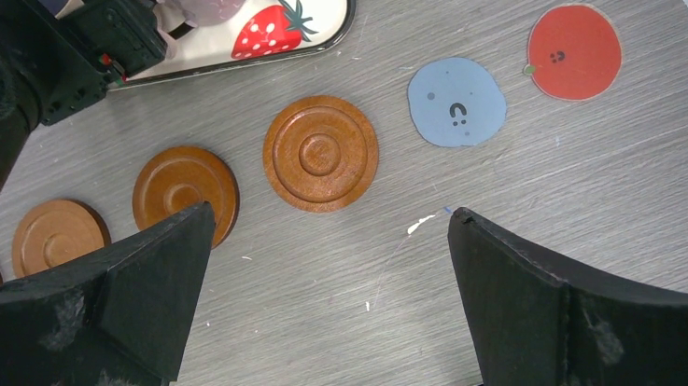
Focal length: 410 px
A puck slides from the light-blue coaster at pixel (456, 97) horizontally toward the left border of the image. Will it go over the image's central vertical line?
yes
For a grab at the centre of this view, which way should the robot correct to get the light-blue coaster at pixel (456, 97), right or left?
right
